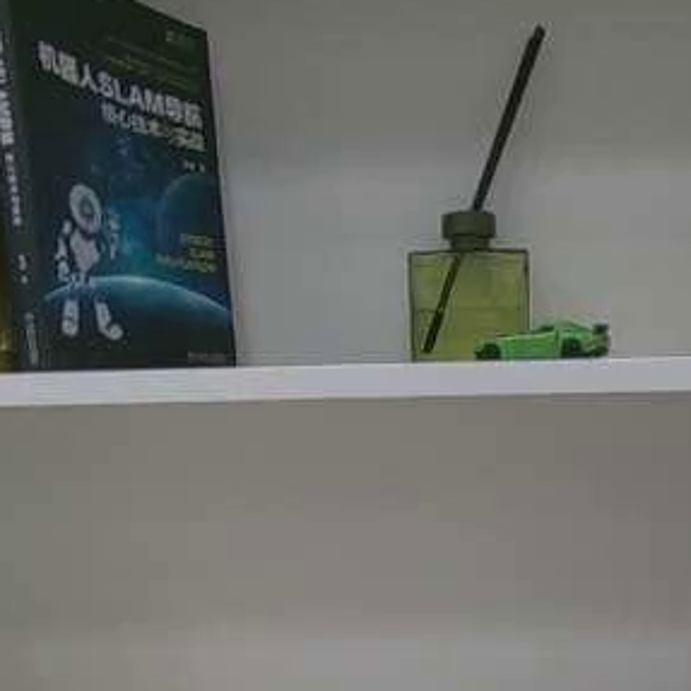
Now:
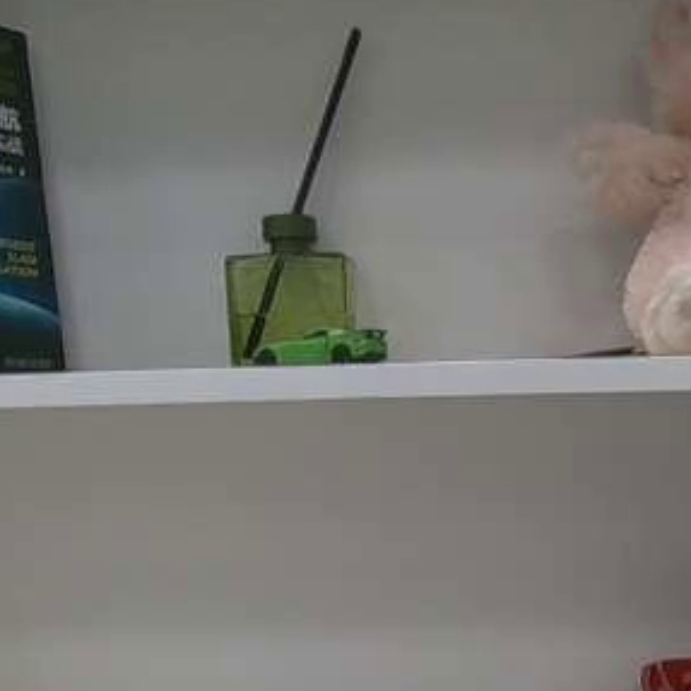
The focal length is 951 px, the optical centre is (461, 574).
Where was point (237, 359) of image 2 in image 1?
[416, 354]
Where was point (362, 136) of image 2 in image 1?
[539, 134]
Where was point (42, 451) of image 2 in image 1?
[206, 446]
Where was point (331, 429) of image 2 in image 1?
[498, 425]
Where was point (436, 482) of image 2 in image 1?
[603, 478]
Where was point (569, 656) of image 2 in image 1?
out of view
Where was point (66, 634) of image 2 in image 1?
[224, 629]
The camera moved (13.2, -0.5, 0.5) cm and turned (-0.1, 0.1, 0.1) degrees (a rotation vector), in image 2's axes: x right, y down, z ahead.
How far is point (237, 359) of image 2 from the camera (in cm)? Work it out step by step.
Match in image 1: (416, 354)
Lens distortion: small
With the camera's turn undone = (416, 354) rotated by (0.1, -0.1, -0.1) degrees = (414, 352)
Parallax in x = 414 − 237 = 177 px
Pixels from centre = 414 − 461 = -47 px
Depth = (focal length × move right − pixels from centre × move ahead) / parallax = (951 × 13.2 − (-47) × 0.5) / 177 = (12553.2 − (-23.5)) / 177 = 12576.7 / 177 = 71.1 cm
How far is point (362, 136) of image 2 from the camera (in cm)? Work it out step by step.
Match in image 1: (539, 134)
Lens distortion: small
With the camera's turn undone = (539, 134) rotated by (0.1, -0.1, -0.1) degrees = (537, 132)
Parallax in x = 537 − 362 = 175 px
Pixels from centre = 537 − 461 = 76 px
Depth = (focal length × move right − pixels from centre × move ahead) / parallax = (951 × 13.2 − 76 × 0.5) / 175 = (12553.2 − 38) / 175 = 12515.2 / 175 = 71.5 cm
